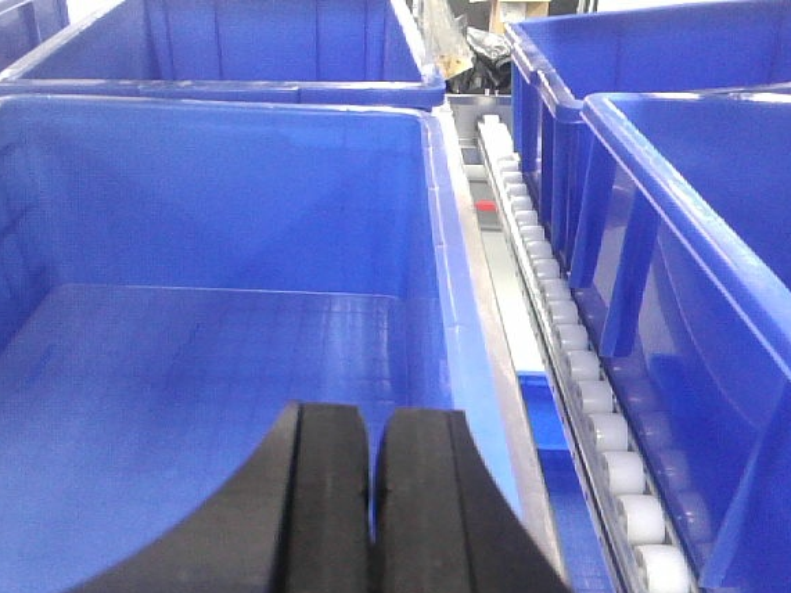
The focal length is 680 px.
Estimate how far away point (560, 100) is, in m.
0.574
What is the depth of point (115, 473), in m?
0.415
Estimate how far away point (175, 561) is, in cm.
8.0
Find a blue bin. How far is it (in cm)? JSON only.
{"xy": [306, 51], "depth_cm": 96.0}
